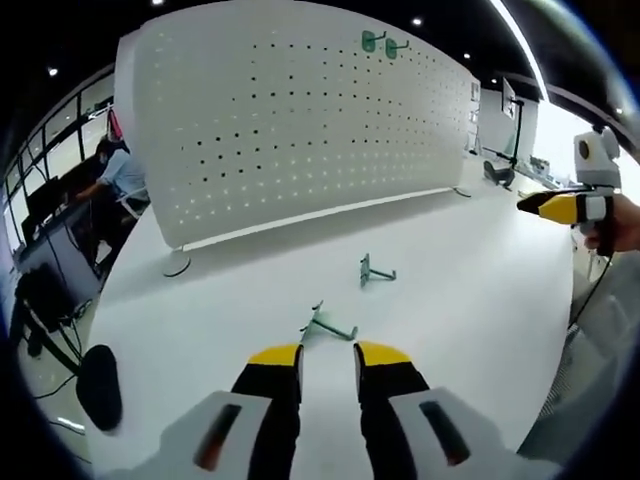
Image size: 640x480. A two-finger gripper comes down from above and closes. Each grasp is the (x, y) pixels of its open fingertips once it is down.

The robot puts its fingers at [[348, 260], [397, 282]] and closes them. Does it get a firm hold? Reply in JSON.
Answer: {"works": true}

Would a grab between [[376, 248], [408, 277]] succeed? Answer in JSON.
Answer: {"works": false, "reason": "misses"}

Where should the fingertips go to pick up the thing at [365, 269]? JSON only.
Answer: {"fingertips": [[353, 256], [383, 288]]}

